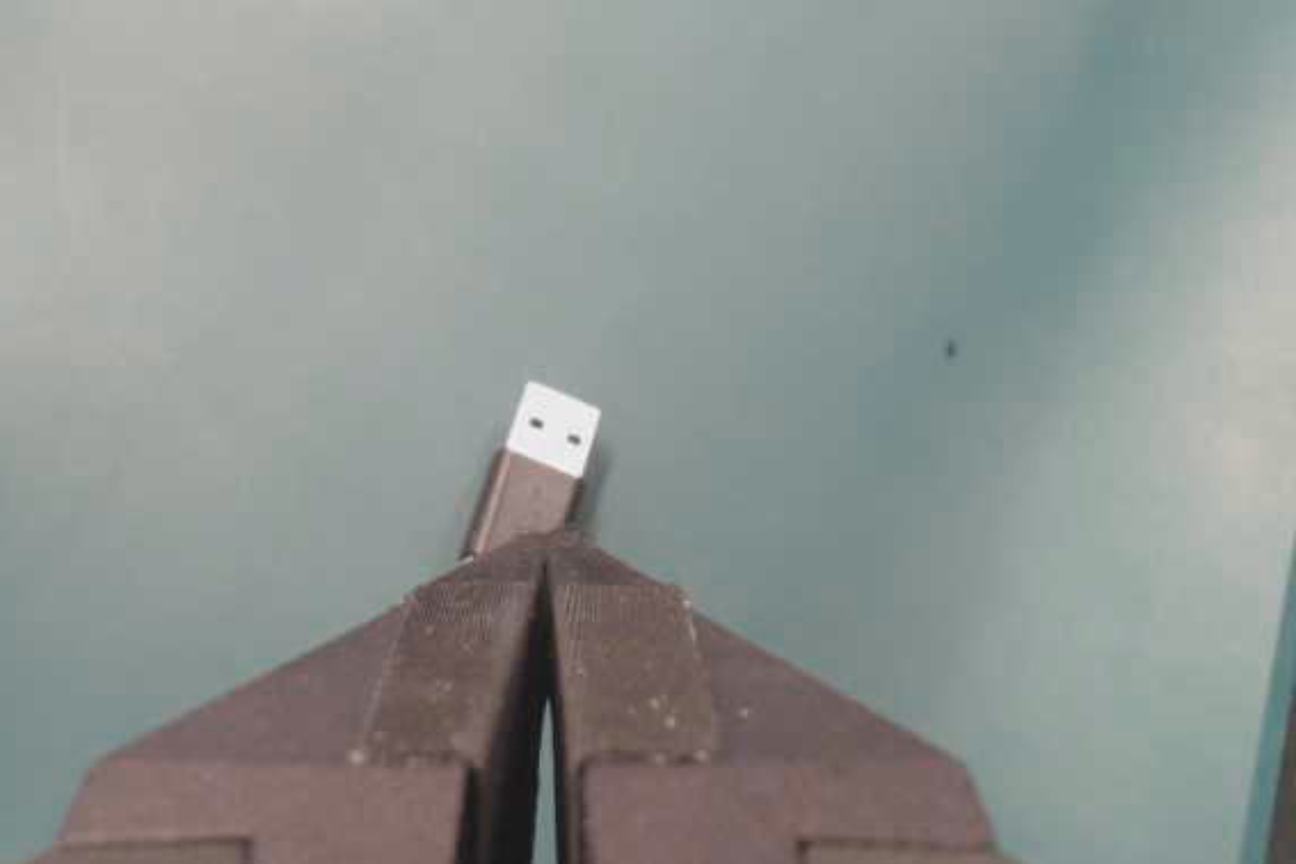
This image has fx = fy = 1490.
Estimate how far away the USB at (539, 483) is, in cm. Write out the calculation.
Physical span ≈ 1.0 cm
Edges: (495, 466), (576, 497)
Span in the image = √((576 − 495)² + (497 − 466)²) = 87 px
Distance from the camera = focal length × physical span / span in the image = 1490 × 1.0 / 87 = 17.1 cm
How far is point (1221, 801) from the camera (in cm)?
19.5
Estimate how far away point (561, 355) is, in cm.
20.5
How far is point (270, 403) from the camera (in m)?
0.204
